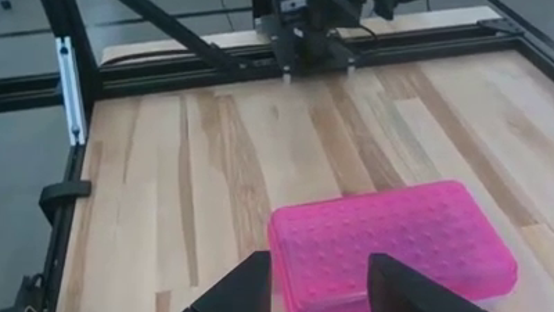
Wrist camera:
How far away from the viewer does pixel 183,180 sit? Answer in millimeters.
573mm.
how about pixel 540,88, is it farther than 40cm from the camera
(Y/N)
Y.
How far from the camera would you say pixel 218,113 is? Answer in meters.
0.684m.
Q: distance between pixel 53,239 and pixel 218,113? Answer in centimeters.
29.1cm.
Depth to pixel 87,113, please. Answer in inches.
27.3in.
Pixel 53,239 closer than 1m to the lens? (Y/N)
Y.
